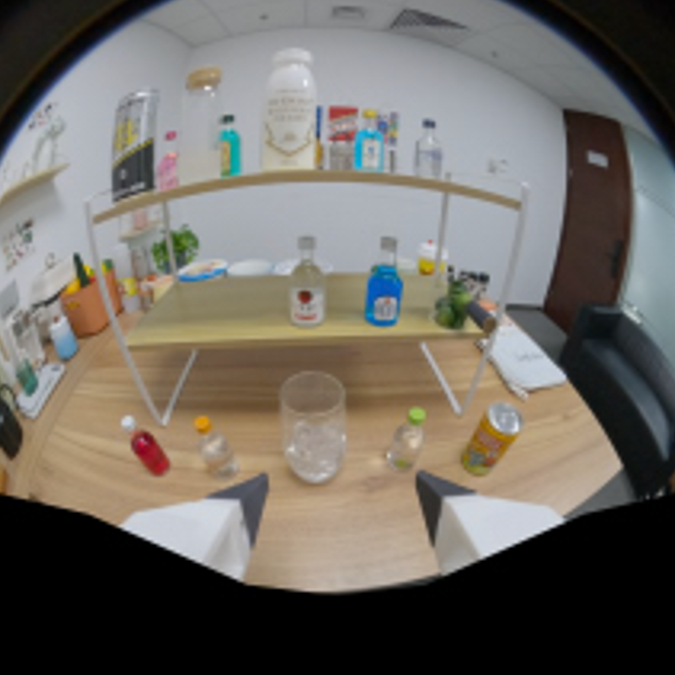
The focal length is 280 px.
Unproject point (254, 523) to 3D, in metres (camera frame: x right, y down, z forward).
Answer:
(-0.037, 0.082, 0.099)

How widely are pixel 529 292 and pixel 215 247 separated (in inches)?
118.69

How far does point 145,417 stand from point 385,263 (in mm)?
436

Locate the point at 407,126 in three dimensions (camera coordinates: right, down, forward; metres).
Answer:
(0.519, -1.565, 1.565)

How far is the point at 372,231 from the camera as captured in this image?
6.612ft

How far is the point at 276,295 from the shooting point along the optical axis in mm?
385

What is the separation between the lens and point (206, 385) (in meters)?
0.451

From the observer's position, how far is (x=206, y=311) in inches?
13.60

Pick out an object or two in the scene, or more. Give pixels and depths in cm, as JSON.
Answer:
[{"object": "two-tier white-framed shelf", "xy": [283, 327], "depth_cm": 31.2}, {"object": "red bottle", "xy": [145, 449], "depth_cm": 26.3}, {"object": "wooden worktop", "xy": [363, 535], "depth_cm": 25.1}, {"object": "large white jug", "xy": [289, 110], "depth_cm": 18.3}, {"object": "blue bottle", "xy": [385, 292], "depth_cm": 29.4}]

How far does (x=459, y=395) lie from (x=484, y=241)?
2192 millimetres

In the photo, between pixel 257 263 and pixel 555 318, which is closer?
pixel 257 263

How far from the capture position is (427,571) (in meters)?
0.206

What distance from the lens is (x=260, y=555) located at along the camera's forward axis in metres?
0.224

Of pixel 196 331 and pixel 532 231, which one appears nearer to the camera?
pixel 196 331

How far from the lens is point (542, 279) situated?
235.3 centimetres

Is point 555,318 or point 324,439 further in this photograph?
point 555,318

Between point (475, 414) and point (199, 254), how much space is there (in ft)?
7.094

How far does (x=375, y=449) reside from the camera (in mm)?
357
